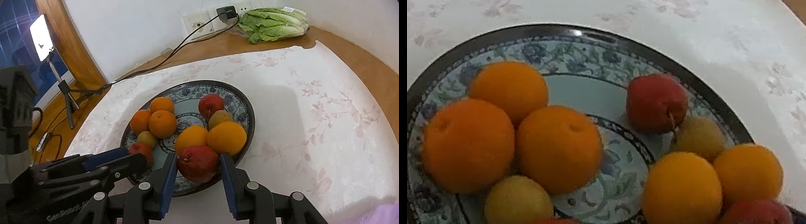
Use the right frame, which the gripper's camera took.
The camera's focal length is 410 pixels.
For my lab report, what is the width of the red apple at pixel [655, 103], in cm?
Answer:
roughly 3.0 cm
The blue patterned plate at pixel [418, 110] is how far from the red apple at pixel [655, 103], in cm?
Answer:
My estimate is 10.8 cm.
